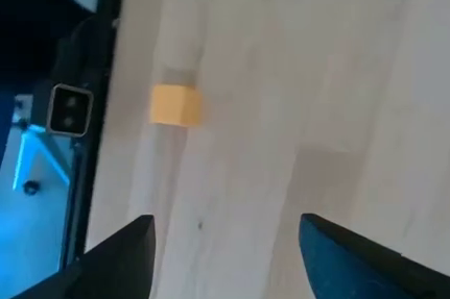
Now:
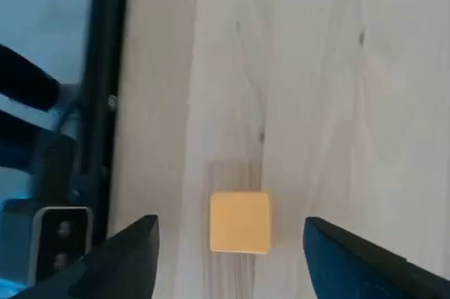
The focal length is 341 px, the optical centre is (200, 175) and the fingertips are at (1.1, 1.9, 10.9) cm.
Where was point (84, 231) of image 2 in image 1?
[85, 107]
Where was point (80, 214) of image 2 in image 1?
[85, 95]
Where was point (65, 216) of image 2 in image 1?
[73, 93]
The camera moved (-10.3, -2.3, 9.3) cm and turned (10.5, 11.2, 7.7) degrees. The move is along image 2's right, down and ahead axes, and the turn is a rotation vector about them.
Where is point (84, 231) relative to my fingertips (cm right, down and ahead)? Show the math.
In image 1: (85, 107)
Lens distortion: small
With the camera's turn undone = (85, 107) rotated by (-10.5, -11.2, -7.7) degrees = (2, 189)
Shift in x = 2 − 84 = -82 px
Pixels from centre = 2 − 200 = -198 px
Depth = (focal length × move right − pixels from centre × move ahead) ÷ shift = (341 × (-10.3) − (-198) × 9.3) ÷ (-82) = (-3512.3 − (-1841.4)) ÷ (-82) = -1670.9 ÷ (-82) = 20.4 cm
Right of the camera = (x − centre x) × depth ÷ focal length = (84 − 200) × 20.4 ÷ 341 = -6.9 cm
Down from the camera = (y − centre y) × depth ÷ focal length = (231 − 175) × 20.4 ÷ 341 = 3.4 cm
Offset = (right, down, depth) − fingertips = (-6.9, 3.4, 20.4) − (1.1, 1.9, 10.9) = (-8.0, 1.5, 9.5) cm
Would closing now pinch that exact spot? no
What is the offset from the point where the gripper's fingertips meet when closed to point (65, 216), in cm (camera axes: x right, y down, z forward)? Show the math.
In image 1: (73, 93)
Lens distortion: small
With the camera's turn undone = (73, 93) rotated by (-10.5, -11.2, -7.7) degrees = (-12, 176)
Shift in x = -12 − 65 = -77 px
Pixels from centre = -12 − 200 = -212 px
Depth = (focal length × move right − pixels from centre × move ahead) ÷ shift = (341 × (-10.3) − (-212) × 9.3) ÷ (-77) = (-3512.3 − (-1971.6)) ÷ (-77) = -1540.7 ÷ (-77) = 20.0 cm
Right of the camera = (x − centre x) × depth ÷ focal length = (65 − 200) × 20.0 ÷ 341 = -7.9 cm
Down from the camera = (y − centre y) × depth ÷ focal length = (216 − 175) × 20.0 ÷ 341 = 2.4 cm
Offset = (right, down, depth) − fingertips = (-7.9, 2.4, 20.0) − (1.1, 1.9, 10.9) = (-9.0, 0.5, 9.1) cm
Would closing now pinch that exact spot? no
